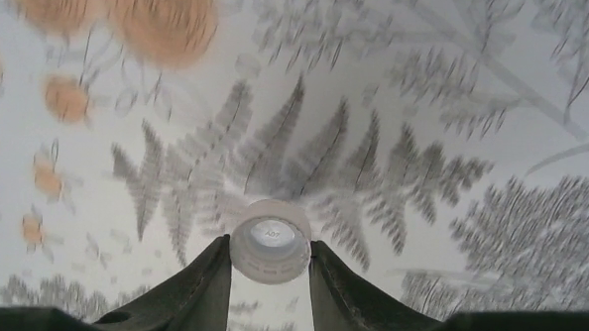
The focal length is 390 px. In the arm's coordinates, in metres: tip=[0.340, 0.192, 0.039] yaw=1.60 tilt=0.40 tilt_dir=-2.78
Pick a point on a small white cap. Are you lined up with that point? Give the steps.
Small white cap: at (270, 242)
Where the gripper would land: (270, 247)
Error right in the image ≈ 0.002 m
Error up in the image ≈ 0.012 m
Image right, in the arm's axes = (cos(yaw), sin(yaw)) = (cos(1.60), sin(1.60)) = (-0.029, 1.000)
Image up, in the arm's axes = (-sin(yaw), cos(yaw)) = (-1.000, -0.029)
Move = error right * image right + error up * image up = 0.002 * (-0.029, 1.000) + 0.012 * (-1.000, -0.029) = (-0.012, 0.002) m
Goal = tip + move = (0.340, 0.192) + (-0.012, 0.002) = (0.328, 0.194) m
Length of the move = sqrt((-0.012)^2 + 0.002^2) = 0.012 m
Lined up (within 0.02 m)? 0.012 < 0.02, so yes
